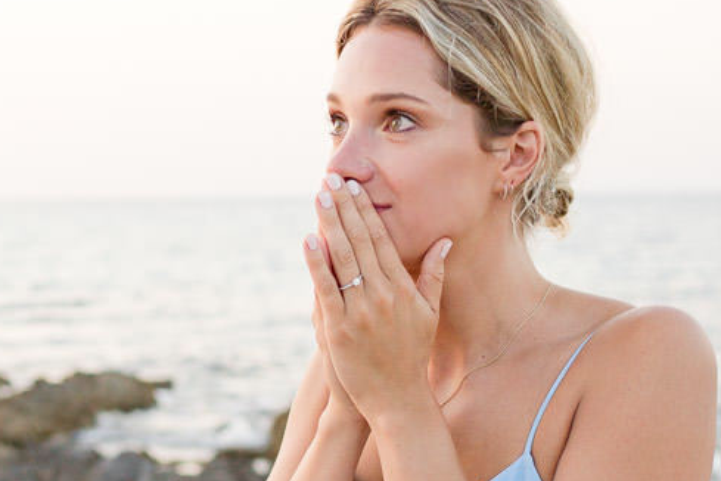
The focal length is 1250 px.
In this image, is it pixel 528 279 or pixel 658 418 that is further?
pixel 528 279

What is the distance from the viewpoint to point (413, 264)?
9.69 feet

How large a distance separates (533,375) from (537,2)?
859mm

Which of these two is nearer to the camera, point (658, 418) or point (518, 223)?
point (658, 418)

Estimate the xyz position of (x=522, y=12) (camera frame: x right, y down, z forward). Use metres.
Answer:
(0.36, -0.52, 2.95)

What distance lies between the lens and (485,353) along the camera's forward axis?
3085 millimetres

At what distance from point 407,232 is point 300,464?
1.96 ft

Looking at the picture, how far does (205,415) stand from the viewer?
884 inches

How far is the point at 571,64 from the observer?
3059mm

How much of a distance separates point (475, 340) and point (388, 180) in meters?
0.51

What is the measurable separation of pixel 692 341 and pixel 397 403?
2.03ft

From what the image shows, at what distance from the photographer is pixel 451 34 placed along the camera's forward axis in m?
2.85

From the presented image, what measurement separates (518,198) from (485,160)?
225mm

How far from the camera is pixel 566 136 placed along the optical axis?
10.2ft

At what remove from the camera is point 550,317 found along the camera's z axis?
3007 mm

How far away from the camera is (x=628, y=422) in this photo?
2.62 meters

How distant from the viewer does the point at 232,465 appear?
12.0 metres

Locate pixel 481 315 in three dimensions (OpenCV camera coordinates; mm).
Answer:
(285, 180, 3097)

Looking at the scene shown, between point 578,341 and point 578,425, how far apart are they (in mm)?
248

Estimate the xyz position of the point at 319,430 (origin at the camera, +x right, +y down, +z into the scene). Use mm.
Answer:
(-96, 436, 2895)
